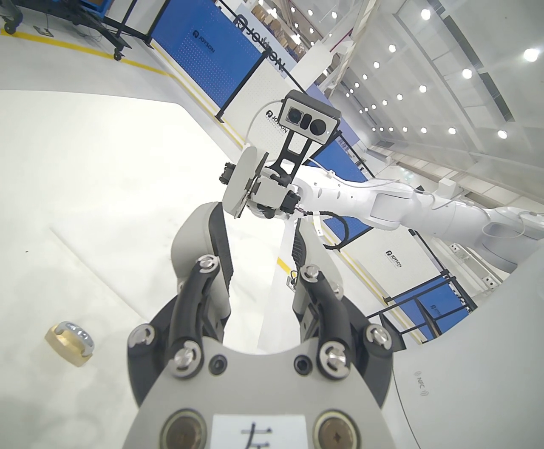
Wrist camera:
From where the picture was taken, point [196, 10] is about 247 cm away.
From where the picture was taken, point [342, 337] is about 7 cm away.
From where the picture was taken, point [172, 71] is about 281 cm away.
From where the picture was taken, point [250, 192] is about 17 cm away.
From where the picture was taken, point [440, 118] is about 466 cm away.
